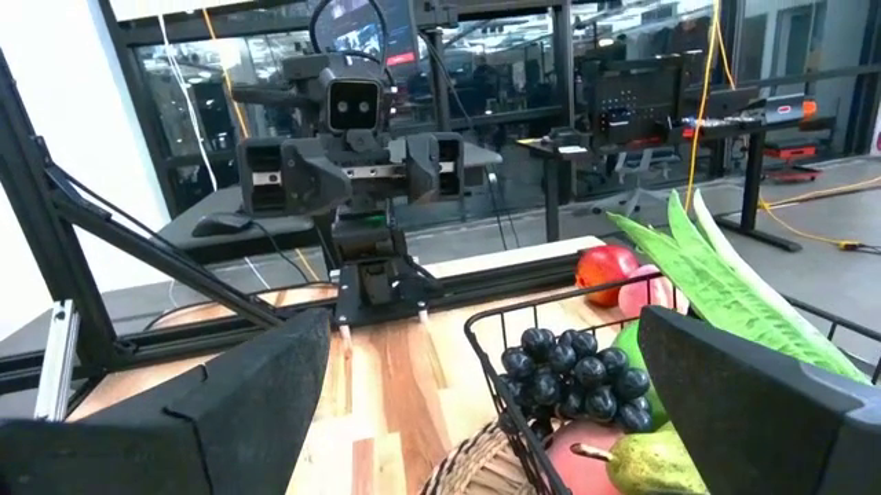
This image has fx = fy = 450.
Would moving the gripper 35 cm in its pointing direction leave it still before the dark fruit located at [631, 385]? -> No.
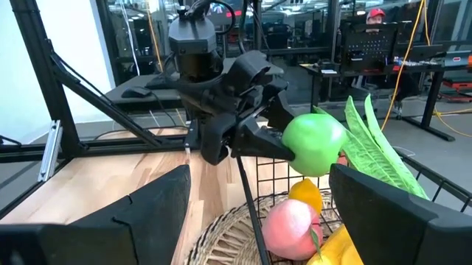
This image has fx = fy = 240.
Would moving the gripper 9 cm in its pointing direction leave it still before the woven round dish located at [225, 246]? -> Yes.
